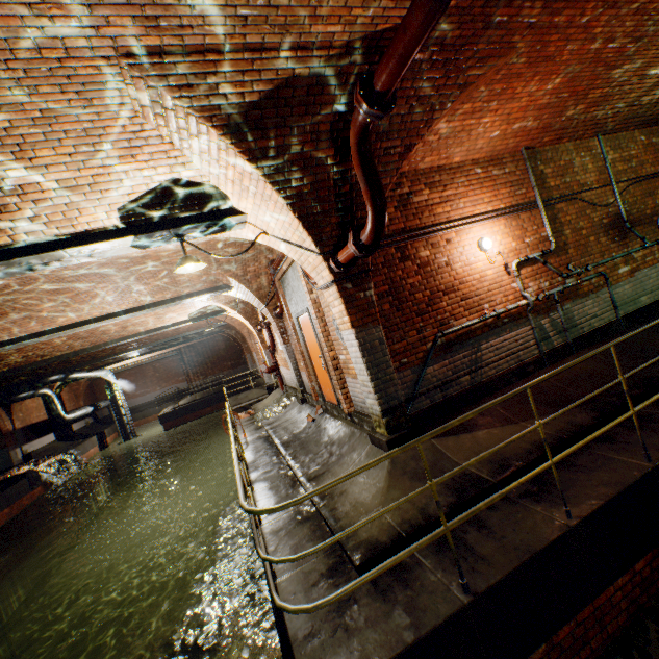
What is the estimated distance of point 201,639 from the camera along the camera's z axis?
977 centimetres

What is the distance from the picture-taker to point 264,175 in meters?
3.76

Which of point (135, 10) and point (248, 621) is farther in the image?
point (248, 621)

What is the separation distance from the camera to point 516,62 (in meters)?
4.10

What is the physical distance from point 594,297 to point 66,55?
28.0 feet

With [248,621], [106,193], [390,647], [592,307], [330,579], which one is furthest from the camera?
[248,621]

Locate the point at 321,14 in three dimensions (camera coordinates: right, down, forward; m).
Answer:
(-0.07, -2.49, 2.62)

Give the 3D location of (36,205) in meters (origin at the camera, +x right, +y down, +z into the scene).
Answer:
(-3.08, -1.30, 3.50)

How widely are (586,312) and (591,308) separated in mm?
182

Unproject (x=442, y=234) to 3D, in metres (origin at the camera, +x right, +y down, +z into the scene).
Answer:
(1.94, -1.62, 5.70)

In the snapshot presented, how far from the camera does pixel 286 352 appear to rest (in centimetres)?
990

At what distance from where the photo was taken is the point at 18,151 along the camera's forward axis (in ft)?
9.55

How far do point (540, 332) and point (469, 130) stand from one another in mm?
3744

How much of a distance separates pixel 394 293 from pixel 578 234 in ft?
14.6

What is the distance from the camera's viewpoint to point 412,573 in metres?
3.08

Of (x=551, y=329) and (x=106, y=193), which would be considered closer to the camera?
(x=106, y=193)

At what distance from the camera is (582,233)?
677 centimetres

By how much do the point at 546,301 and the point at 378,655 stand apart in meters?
6.10

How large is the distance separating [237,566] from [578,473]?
12.7m

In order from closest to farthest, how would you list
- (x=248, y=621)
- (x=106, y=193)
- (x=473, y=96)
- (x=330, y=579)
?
(x=330, y=579) < (x=106, y=193) < (x=473, y=96) < (x=248, y=621)

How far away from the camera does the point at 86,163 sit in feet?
10.7

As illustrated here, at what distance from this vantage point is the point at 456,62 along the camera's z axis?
12.0 feet

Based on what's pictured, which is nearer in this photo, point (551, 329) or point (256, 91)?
point (256, 91)
